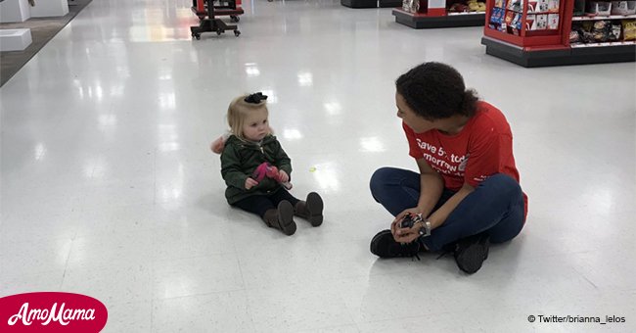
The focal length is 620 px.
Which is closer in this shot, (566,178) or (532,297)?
(532,297)

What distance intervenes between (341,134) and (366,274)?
1.95m

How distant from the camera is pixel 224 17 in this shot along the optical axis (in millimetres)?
11641

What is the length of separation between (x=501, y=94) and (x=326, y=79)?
66.9 inches

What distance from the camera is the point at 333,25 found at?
10102 millimetres

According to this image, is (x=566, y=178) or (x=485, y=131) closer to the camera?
(x=485, y=131)

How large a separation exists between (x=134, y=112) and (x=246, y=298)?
3.16 meters

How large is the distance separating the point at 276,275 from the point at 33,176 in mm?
1928

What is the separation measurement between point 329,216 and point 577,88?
11.9 ft

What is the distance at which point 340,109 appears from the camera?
5.03m

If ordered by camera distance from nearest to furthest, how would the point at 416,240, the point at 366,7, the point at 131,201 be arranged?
1. the point at 416,240
2. the point at 131,201
3. the point at 366,7

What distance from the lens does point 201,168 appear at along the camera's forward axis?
3723 millimetres

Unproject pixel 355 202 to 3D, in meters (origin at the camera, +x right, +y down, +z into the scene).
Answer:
(0.20, 0.19, 3.21)

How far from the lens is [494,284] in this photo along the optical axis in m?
2.40

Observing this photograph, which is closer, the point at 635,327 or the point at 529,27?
the point at 635,327

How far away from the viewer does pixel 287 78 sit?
6234 millimetres

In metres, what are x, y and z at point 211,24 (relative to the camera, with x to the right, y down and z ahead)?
(-1.60, -2.13, 9.28)

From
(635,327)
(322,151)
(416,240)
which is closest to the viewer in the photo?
(635,327)

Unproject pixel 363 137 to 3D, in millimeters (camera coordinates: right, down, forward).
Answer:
(315, -200, 4266)

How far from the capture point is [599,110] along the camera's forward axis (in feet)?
16.0

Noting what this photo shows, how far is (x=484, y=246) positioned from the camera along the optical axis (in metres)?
2.50

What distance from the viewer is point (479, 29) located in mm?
9461

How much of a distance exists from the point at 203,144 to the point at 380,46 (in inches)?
174
